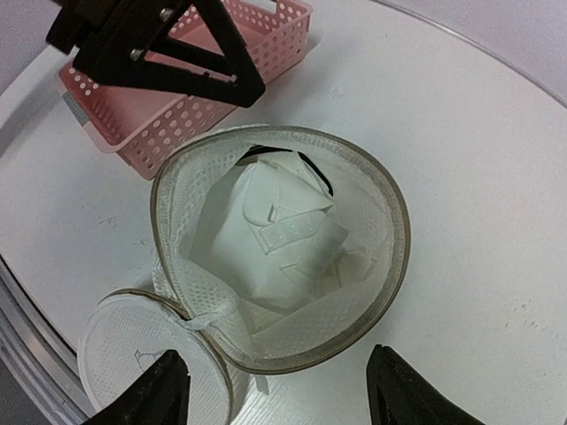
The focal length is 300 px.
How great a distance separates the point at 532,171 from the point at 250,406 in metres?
0.447

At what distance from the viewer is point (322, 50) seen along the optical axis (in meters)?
0.394

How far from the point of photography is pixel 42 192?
0.329m

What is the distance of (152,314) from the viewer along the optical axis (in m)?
0.212

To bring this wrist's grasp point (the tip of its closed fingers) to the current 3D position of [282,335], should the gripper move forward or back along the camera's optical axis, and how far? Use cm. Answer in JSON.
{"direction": "forward", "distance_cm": 10.0}

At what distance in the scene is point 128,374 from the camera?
227mm

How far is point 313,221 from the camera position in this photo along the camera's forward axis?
7.83 inches

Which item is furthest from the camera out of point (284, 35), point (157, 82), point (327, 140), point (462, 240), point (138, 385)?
point (284, 35)

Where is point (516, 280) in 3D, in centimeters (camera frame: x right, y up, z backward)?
(26.9, -7.6, -26.4)

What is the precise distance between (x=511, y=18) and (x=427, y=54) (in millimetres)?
204

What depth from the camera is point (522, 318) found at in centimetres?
24.8

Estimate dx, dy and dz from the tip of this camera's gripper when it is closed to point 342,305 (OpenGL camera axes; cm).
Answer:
(4.0, -0.7, -8.9)

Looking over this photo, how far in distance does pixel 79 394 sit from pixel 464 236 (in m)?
0.442

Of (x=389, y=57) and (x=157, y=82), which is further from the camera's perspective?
(x=389, y=57)

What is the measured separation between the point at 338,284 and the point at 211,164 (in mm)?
113

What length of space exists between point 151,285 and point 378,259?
0.221 metres

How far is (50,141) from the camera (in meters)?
0.361

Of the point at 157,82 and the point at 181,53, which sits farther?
the point at 181,53

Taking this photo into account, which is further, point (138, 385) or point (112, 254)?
point (112, 254)

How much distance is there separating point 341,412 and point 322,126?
0.304 meters

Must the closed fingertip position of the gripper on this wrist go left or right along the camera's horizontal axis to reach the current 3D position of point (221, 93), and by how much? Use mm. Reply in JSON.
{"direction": "left", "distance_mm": 27}

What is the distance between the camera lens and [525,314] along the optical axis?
24.9cm

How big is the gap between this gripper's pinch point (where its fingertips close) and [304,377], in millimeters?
183

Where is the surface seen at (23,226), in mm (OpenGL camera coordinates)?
(-342, -18, -311)

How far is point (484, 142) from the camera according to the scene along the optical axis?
0.331m

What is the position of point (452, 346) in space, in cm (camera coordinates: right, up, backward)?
(17.3, -13.2, -24.7)

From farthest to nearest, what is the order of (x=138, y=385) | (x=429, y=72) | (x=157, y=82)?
(x=429, y=72), (x=157, y=82), (x=138, y=385)
